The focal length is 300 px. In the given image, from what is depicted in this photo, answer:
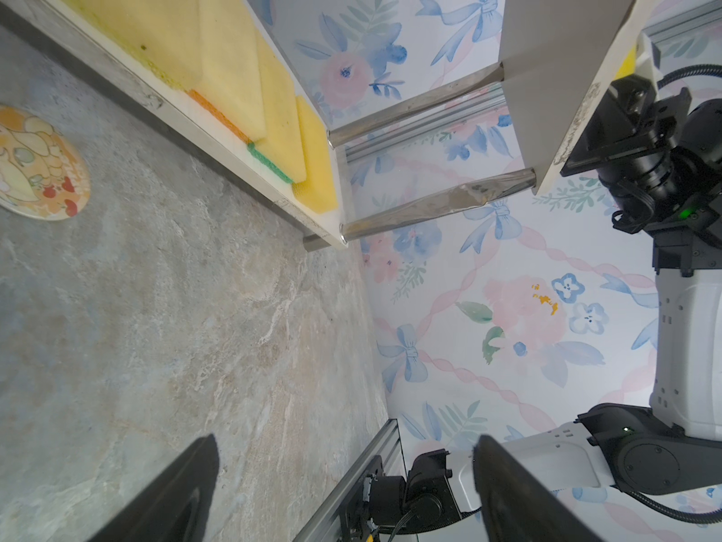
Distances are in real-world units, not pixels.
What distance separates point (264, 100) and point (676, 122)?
38.6cm

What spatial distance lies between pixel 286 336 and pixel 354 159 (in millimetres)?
712

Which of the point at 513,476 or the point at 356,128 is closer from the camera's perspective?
the point at 513,476

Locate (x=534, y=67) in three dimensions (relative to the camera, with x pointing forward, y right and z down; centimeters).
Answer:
(33.6, 18.2, -20.0)

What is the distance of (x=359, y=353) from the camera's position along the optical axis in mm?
632

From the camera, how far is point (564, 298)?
0.727 metres

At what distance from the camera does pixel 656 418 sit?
1.275ft

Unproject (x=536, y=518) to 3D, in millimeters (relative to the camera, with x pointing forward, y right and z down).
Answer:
(64, 37, 49)

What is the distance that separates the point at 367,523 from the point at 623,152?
0.555m

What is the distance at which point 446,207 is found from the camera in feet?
1.433

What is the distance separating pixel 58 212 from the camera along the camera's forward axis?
0.546ft

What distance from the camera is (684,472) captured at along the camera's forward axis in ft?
1.150

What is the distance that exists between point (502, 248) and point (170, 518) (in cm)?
83.3

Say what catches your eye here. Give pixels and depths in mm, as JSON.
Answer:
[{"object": "floor", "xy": [344, 443], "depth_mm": 475}]

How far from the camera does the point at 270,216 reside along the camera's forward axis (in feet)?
1.316

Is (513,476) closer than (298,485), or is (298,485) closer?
(513,476)

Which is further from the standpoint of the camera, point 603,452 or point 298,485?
point 603,452

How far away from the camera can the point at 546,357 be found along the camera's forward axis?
717 millimetres
